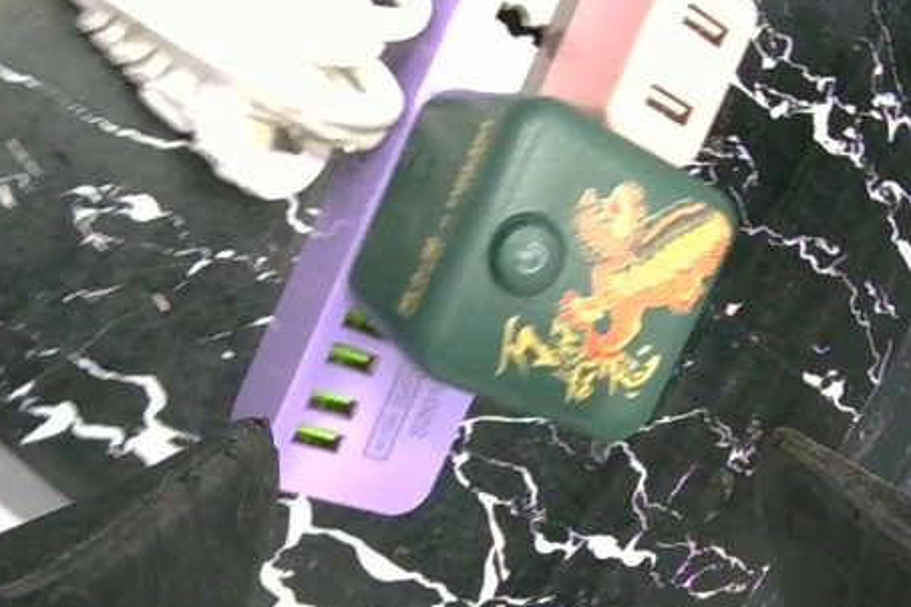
Suppose the plug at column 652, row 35 gets flicked horizontally so it leaves the picture as soon as possible. Does it go right or left?
a: left b: right
=> b: right
Reading the photo as a north-up map, which of the plug or the green adapter would you reach first when walking in from its northern edge?
a: the green adapter b: the plug
=> b: the plug
